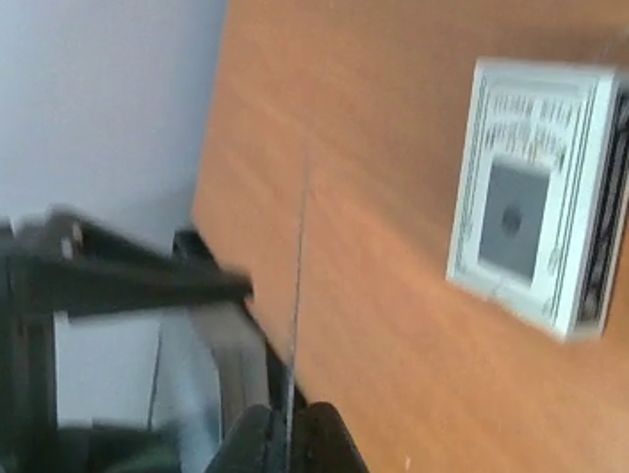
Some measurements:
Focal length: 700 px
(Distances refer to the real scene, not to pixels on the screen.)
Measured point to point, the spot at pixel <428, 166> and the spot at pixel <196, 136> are 0.36 meters apart.
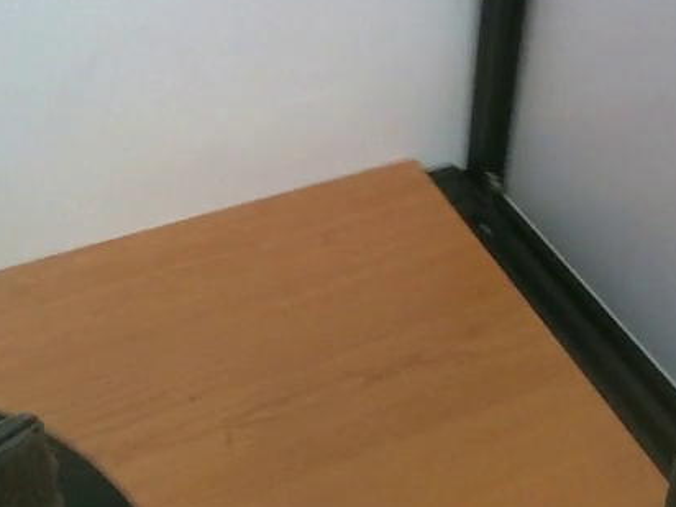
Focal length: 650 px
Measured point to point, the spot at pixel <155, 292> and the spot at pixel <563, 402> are 0.28 meters apart.
